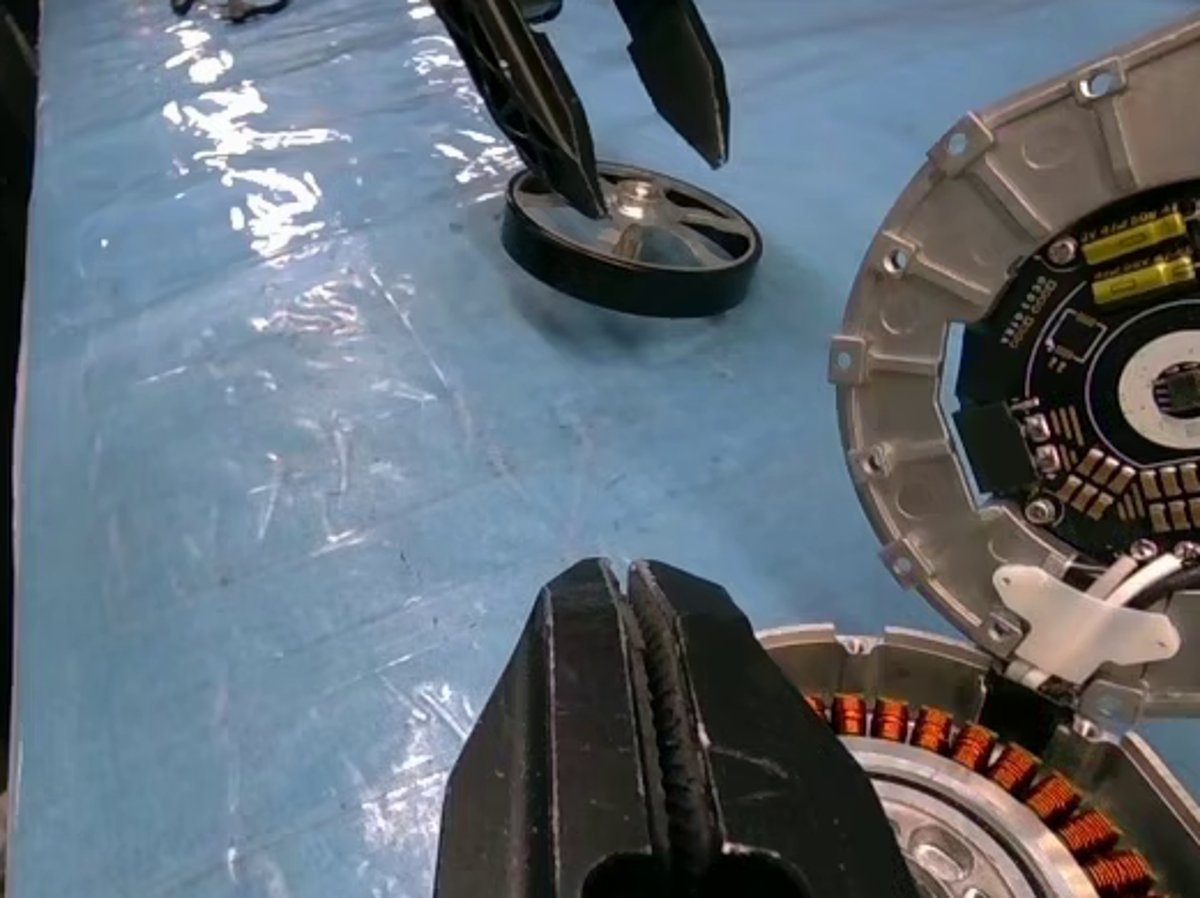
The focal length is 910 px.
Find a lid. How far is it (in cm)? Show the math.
Pixel: (1046, 351)
Opposite edges: (1044, 84), (1044, 682)
Span in pixels = 682 − 84 = 598 px
Real span ≈ 8.4 cm
Distance = focal length × real span / span in pixels = 910 × 8.4 / 598 = 12.8 cm
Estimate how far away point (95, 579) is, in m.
0.247
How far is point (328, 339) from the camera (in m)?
0.316
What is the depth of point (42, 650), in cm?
22.9
